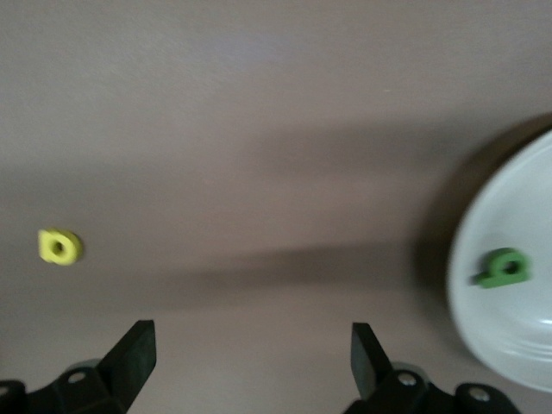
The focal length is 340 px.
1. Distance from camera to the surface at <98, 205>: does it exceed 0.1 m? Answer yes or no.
Yes
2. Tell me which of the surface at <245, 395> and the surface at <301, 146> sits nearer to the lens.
The nearer one is the surface at <301, 146>.
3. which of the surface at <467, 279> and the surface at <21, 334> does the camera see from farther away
That's the surface at <21, 334>.
